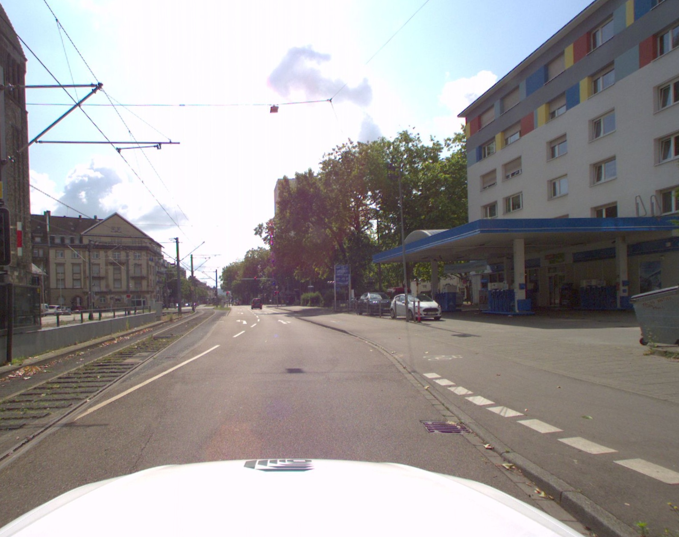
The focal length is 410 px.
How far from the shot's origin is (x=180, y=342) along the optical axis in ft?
46.4

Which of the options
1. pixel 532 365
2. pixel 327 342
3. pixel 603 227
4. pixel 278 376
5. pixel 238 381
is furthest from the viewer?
pixel 603 227

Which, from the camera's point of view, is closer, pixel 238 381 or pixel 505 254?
pixel 238 381

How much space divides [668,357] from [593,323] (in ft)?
37.9

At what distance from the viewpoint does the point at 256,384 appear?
729cm

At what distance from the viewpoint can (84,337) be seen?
13162 millimetres

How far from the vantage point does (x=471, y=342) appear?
42.9 feet

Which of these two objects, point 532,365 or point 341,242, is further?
point 341,242

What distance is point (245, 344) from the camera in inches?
532

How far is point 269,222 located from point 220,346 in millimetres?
41761

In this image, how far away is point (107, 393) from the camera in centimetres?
633

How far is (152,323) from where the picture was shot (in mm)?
23863

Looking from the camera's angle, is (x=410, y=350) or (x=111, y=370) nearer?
(x=111, y=370)

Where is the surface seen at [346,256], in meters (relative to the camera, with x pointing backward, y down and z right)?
(-57.90, -1.50, 0.42)

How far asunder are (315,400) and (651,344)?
788cm

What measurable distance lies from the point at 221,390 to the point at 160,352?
5.95 metres

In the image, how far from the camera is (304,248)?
5433 cm

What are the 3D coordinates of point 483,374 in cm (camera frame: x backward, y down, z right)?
(-826, 200, 263)

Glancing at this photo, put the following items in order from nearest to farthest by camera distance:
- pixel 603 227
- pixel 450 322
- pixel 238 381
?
pixel 238 381 < pixel 450 322 < pixel 603 227

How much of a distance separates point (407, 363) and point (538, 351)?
10.8 feet

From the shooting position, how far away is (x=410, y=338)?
49.3 ft

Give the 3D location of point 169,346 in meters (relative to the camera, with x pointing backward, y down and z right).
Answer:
(-13.00, 2.55, -5.76)

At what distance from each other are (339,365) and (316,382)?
1.98 m
